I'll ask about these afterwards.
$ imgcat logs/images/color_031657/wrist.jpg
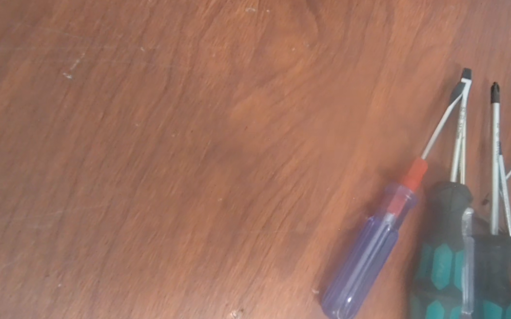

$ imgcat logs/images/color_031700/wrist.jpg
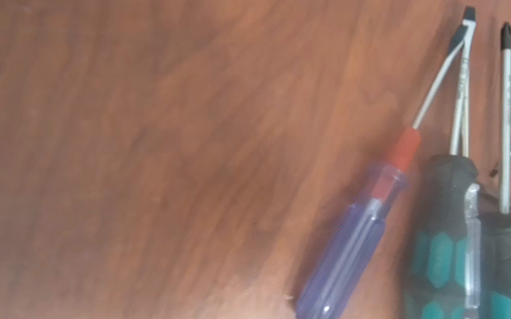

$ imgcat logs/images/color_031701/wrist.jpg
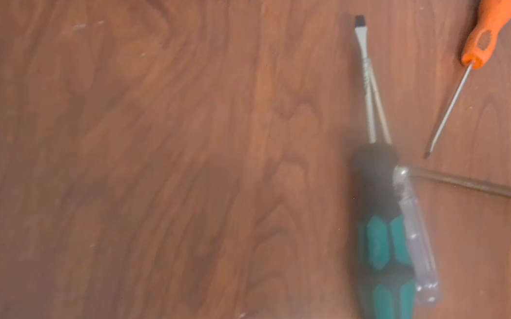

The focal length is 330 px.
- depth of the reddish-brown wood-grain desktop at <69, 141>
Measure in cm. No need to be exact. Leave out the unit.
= 17
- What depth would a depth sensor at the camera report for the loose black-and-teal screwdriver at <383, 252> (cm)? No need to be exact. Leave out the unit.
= 15
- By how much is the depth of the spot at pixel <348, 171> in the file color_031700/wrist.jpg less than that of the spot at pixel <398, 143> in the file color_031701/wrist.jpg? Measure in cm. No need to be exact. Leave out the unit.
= 3
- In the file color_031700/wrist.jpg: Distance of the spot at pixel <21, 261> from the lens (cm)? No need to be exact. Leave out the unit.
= 14
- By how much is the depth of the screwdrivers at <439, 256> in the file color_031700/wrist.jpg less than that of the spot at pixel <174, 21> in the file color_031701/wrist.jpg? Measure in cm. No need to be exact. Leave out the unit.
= 5
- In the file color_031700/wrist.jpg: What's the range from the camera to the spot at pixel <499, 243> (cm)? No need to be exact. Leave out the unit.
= 16
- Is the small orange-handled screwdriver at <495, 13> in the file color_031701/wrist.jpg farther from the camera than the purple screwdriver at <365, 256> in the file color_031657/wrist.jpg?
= yes
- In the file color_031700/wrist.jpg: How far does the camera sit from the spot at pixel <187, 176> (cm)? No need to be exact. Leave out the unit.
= 15
